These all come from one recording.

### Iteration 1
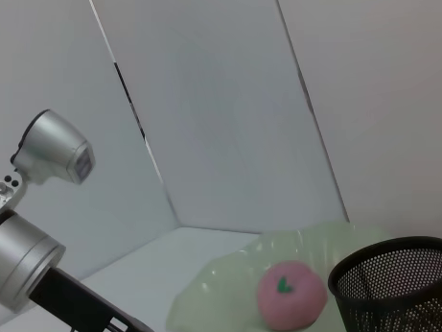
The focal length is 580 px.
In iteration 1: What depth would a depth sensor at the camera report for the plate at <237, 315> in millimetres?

569

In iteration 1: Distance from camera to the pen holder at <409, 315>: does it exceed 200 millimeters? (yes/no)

Yes.


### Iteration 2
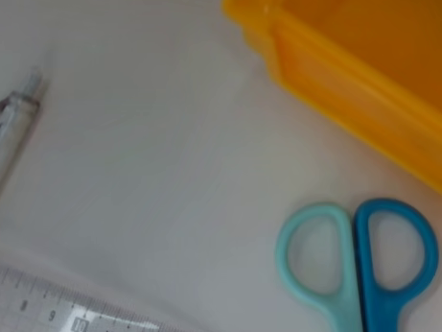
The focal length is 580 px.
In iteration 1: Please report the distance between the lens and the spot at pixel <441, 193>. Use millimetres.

564

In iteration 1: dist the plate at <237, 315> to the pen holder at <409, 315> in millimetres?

267

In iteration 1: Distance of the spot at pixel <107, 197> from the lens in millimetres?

946

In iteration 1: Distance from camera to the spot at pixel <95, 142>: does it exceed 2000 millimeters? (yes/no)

No.

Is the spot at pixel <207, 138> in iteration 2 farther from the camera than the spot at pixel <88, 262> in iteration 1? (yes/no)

No.

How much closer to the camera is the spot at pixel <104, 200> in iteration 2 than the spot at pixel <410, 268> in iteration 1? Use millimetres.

184

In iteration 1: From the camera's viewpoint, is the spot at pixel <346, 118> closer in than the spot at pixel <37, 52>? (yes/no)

Yes.

